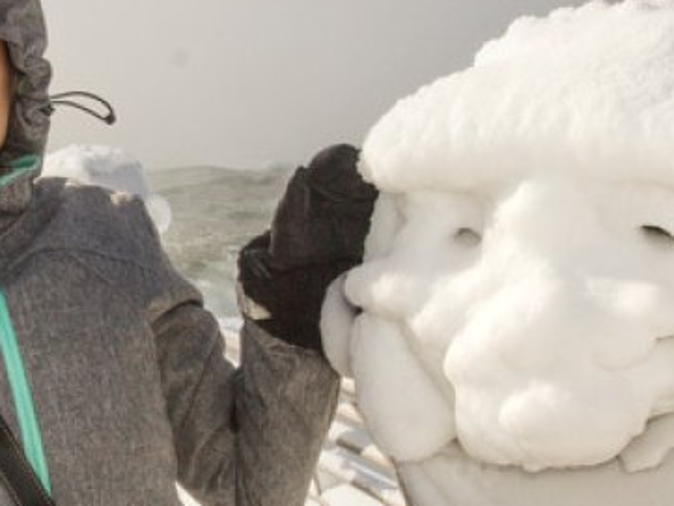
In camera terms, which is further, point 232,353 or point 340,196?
point 232,353

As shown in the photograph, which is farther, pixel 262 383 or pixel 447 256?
pixel 262 383

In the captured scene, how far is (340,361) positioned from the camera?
4.17 feet

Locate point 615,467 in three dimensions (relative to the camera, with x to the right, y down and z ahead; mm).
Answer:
(231, 181, 1072)

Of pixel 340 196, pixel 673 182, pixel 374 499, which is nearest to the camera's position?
pixel 673 182

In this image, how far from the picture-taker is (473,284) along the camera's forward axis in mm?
1055

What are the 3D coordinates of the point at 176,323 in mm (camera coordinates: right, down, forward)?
(-225, 99, 1691)

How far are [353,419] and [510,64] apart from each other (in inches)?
107

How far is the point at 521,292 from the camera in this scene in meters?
1.00

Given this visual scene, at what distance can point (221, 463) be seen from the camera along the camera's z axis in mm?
1693

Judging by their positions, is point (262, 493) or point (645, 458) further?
point (262, 493)

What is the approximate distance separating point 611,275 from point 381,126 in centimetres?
27

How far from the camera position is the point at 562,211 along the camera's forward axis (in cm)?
102

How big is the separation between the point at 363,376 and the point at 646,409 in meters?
0.27

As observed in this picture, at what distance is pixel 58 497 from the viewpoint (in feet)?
4.82

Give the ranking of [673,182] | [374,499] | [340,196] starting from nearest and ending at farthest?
1. [673,182]
2. [340,196]
3. [374,499]

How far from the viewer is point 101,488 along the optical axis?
1.50 meters

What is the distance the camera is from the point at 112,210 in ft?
5.61

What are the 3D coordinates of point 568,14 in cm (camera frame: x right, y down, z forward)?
(21, -22, 114)

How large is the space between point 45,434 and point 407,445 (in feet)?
1.77

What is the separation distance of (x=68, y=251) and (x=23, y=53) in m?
0.28

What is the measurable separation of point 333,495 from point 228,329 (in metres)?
0.65

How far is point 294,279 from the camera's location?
1489mm
